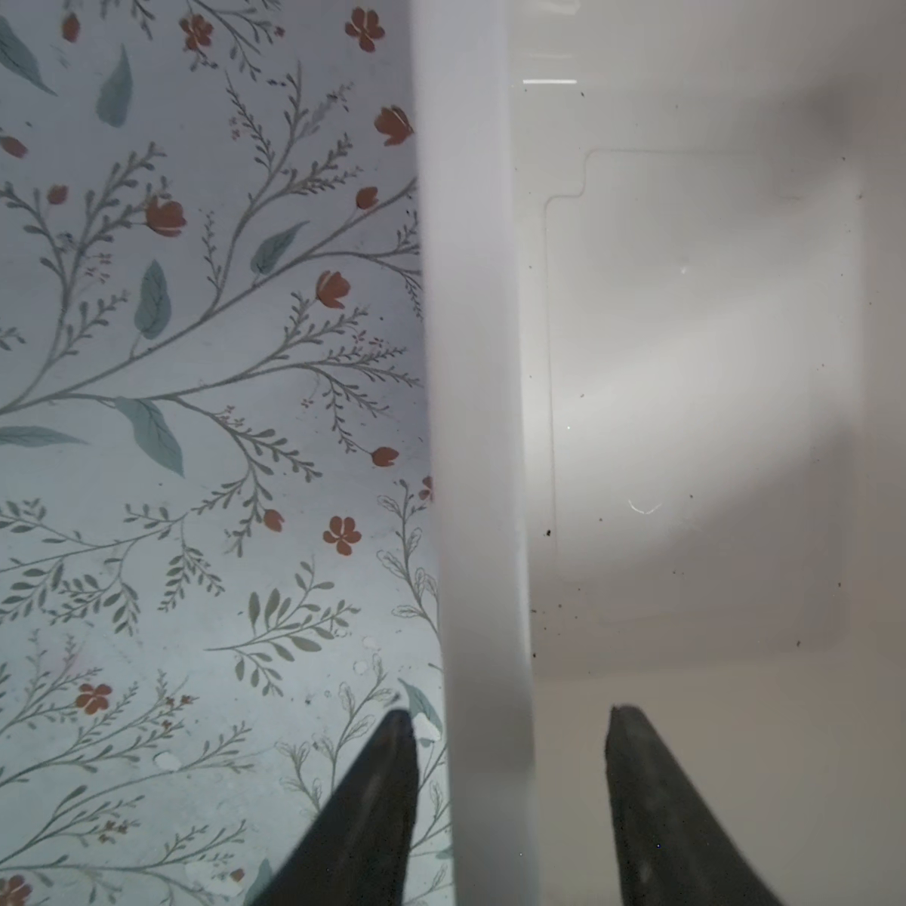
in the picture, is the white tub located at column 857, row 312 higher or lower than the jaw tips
Higher.
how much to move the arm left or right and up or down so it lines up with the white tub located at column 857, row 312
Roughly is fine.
Right 18 centimeters, up 3 centimeters.
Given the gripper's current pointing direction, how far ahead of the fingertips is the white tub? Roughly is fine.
20 centimeters.
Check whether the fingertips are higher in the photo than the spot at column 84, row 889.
Yes.
